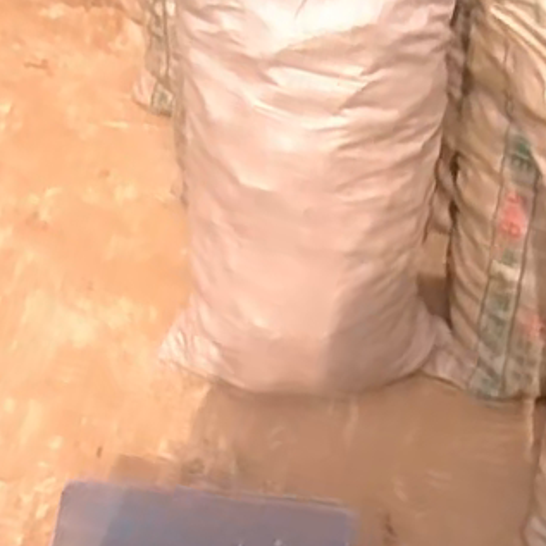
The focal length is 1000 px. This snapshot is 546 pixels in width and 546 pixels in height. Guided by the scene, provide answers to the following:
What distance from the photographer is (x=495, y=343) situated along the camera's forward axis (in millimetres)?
1688

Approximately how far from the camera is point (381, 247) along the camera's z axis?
1519 mm

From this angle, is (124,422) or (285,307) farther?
(124,422)

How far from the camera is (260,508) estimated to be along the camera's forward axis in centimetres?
138.5

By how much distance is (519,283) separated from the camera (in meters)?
1.613

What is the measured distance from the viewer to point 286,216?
1.440 metres

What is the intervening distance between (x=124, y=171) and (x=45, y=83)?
402 millimetres

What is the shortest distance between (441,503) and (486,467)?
0.104m

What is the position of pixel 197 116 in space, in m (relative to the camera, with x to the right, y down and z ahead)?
(-0.109, -0.227, 1.447)

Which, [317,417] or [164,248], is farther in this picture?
[164,248]

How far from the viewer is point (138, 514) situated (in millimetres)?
1399

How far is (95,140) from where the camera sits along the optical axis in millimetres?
2200

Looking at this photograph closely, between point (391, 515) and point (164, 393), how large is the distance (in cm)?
43.8

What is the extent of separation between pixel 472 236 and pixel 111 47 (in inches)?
47.71

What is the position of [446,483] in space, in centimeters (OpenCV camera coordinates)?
(28.2, 34.1, 162.0)

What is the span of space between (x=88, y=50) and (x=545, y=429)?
145.5 cm

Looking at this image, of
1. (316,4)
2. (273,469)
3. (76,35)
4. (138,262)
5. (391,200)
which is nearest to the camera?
(316,4)

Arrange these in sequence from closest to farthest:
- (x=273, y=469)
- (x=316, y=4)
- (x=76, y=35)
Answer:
(x=316, y=4)
(x=273, y=469)
(x=76, y=35)

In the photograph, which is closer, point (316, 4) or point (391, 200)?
point (316, 4)

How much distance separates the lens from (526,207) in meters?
1.530

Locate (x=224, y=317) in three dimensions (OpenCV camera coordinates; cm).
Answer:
(-7.6, 7.1, 158.6)

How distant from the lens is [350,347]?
5.276 feet

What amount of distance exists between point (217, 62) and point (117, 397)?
63.9 cm
